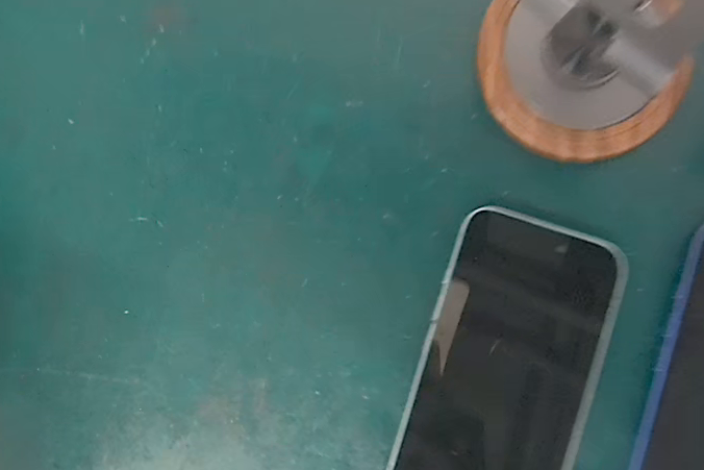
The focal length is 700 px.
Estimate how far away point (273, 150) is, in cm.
34.0
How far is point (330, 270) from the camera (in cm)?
33.0
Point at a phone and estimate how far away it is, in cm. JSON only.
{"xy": [482, 458], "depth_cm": 30.9}
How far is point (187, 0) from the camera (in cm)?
35.5
